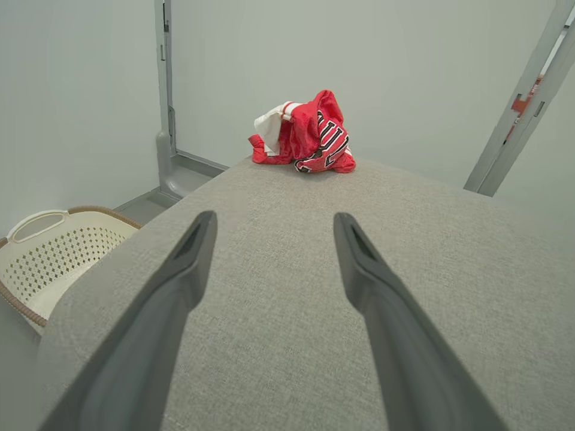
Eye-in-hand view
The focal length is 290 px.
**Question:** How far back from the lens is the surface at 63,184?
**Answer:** The surface at 63,184 sits about 569 mm away.

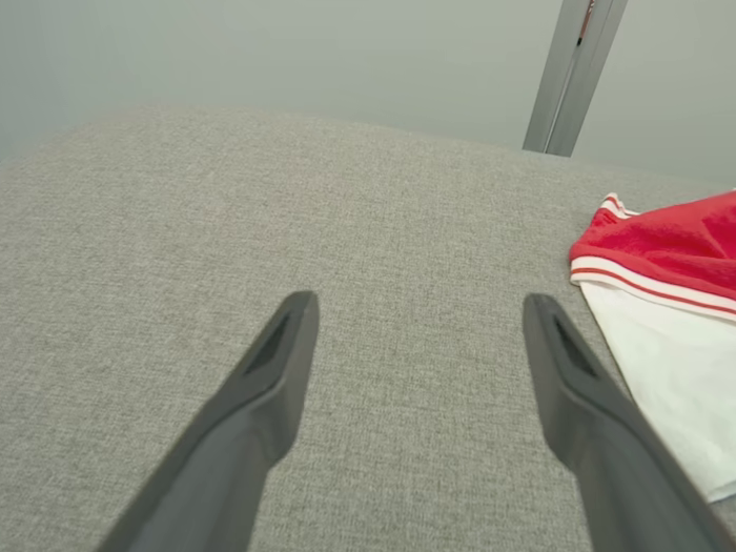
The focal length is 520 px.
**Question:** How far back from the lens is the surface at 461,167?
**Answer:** The surface at 461,167 sits about 362 mm away.

